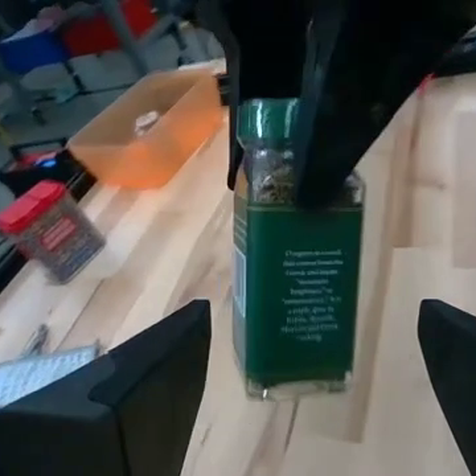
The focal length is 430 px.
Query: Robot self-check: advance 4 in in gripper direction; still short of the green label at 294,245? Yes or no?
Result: No.
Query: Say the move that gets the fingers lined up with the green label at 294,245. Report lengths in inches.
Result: 0.2 in to the left; 0.1 in up.
